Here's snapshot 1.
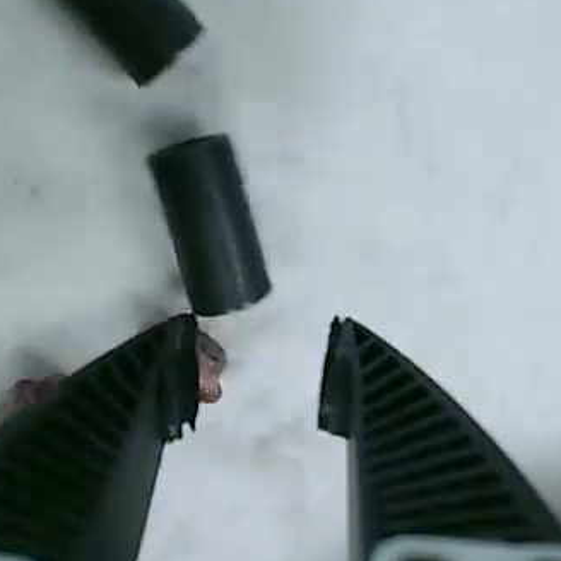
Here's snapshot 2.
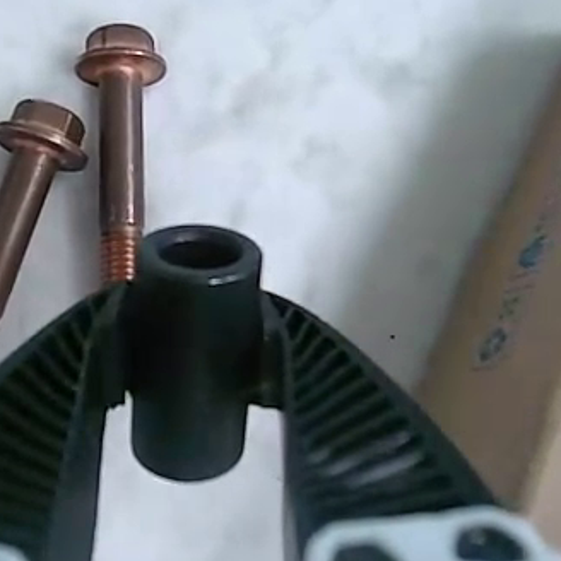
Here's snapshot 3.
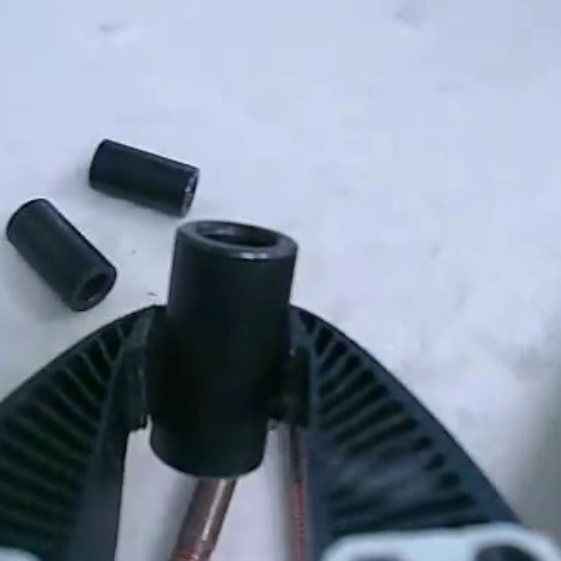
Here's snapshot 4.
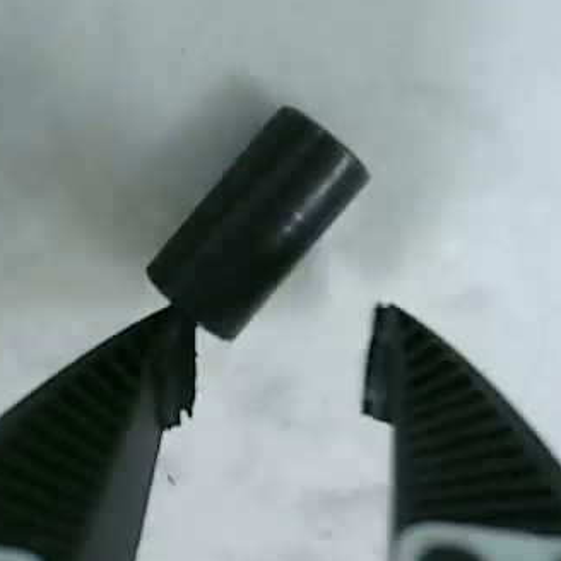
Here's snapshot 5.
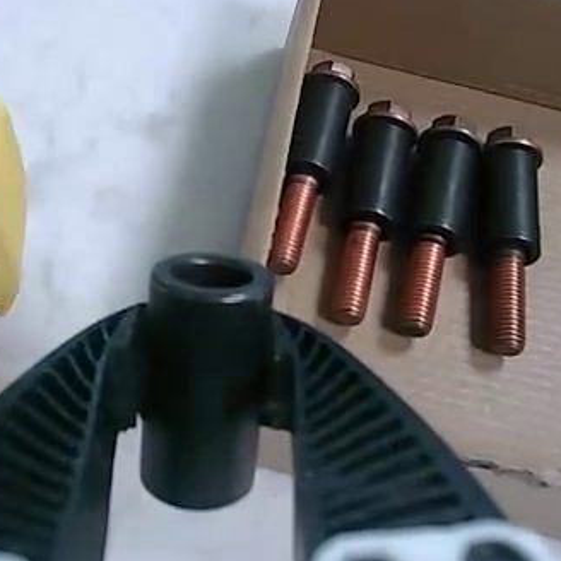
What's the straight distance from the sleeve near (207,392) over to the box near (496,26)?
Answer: 17.9 cm
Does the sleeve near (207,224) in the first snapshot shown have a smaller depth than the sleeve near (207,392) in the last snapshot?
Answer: No
